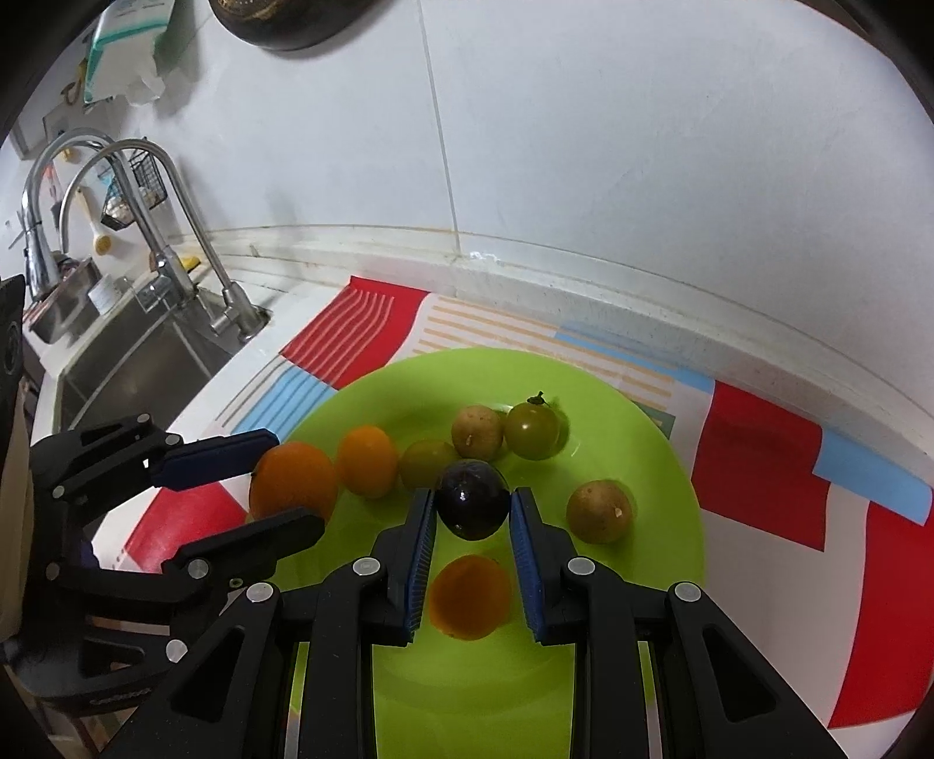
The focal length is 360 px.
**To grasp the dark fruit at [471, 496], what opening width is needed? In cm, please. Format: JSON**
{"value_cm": 2.4}

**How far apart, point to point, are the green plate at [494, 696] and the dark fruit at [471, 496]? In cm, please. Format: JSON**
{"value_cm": 8.7}

